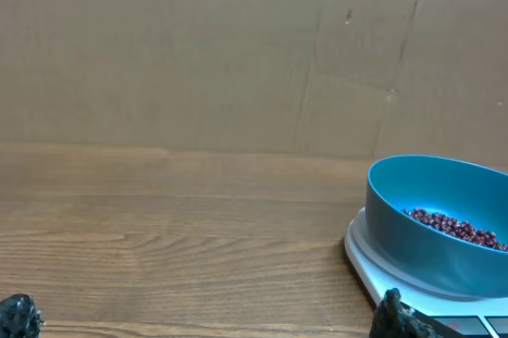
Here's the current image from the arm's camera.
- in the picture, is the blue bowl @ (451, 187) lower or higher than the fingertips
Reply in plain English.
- The blue bowl @ (451, 187) is higher in the picture.
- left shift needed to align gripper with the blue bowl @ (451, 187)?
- No
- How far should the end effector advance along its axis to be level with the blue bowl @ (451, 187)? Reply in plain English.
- The forward offset of the blue bowl @ (451, 187) from the gripper's fingertips along the gripper's pointing direction is 27.3 cm.
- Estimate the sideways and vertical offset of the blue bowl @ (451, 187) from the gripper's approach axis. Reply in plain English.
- To center the blue bowl @ (451, 187) on the tool axis, the gripper moves 26.3 cm to the right and 9.3 cm down.
